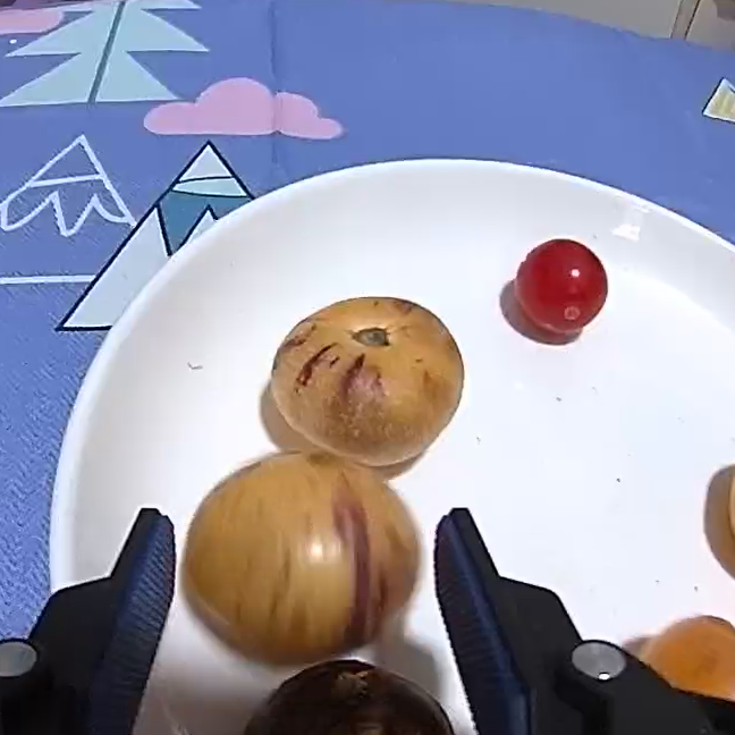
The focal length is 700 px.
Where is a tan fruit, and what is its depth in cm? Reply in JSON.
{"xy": [366, 379], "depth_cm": 15.4}
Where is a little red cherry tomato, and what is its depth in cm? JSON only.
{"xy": [562, 287], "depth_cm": 20.2}
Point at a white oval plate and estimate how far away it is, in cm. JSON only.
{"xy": [586, 450], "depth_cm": 19.0}
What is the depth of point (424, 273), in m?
0.221
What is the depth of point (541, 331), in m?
0.219
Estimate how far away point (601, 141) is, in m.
0.329
